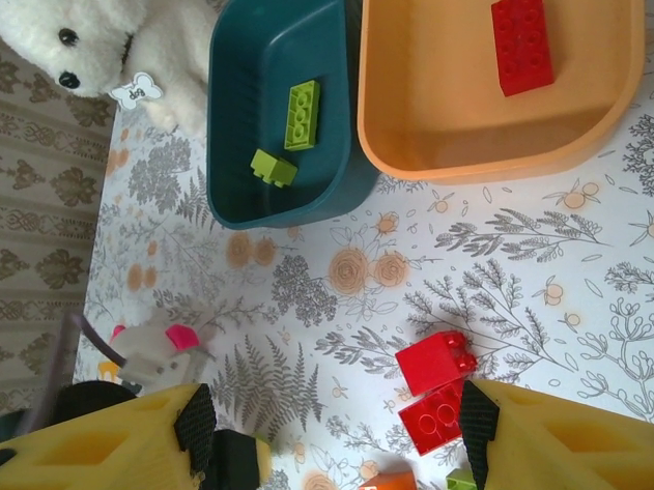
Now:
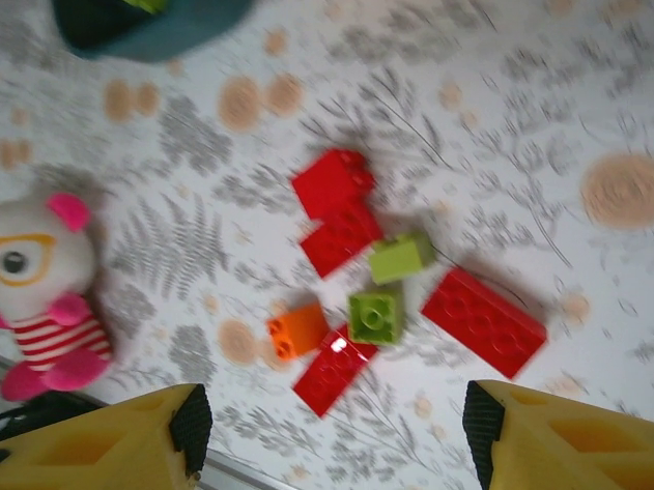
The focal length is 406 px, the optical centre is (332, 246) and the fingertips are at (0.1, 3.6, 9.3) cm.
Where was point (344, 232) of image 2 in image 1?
[445, 410]
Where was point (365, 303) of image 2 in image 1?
[463, 487]
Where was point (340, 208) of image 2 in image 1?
[442, 386]
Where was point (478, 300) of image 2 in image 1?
out of view
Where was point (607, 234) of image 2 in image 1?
out of view
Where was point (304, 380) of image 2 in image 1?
out of view
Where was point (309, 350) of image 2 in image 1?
out of view
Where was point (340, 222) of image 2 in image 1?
[441, 399]
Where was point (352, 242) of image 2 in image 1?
[453, 422]
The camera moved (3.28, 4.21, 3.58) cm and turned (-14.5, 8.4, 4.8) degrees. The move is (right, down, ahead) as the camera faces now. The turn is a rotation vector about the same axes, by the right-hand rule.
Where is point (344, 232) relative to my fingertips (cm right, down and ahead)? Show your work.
Same point in image 1: (445, 410)
Lens distortion: small
Without the rotation = (445, 410) rotated by (14.5, -8.4, -4.8) degrees = (386, 290)
Parallax in y = 290 - 232 = 58 px
Pixels from centre = 290 - 246 = 44 px
Depth = (focal length * move down - pixels from centre * move ahead) / parallax = (406 * 4.21 - 44 * 3.58) / 58 = (1709.26 - 157.52) / 58 = 1551.74 / 58 = 26.8 cm
Right of the camera = (x - centre x) * depth / focal length = (344 - 332) * 26.8 / 406 = 0.8 cm
Down from the camera = (y - centre y) * depth / focal length = (232 - 246) * 26.8 / 406 = -0.9 cm
Offset = (right, down, depth) - fingertips = (0.8, -0.9, 26.8) - (0.1, 3.6, 9.3) = (0.7, -4.5, 17.5) cm
If I closed now, would that point be between the fingertips? no
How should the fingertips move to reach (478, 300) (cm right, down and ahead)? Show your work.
Same point in image 1: out of view, so can't triangulate
Estimated depth ~ 22.6 cm
Right of the camera = (x - centre x) * depth / focal length = (478 - 332) * 22.6 / 406 = 8.1 cm
Down from the camera = (y - centre y) * depth / focal length = (300 - 246) * 22.6 / 406 = 3.0 cm
Offset = (right, down, depth) - fingertips = (8.1, 3.0, 22.6) - (0.1, 3.6, 9.3) = (8.0, -0.6, 13.3) cm
If I closed now, would that point be between the fingertips? no
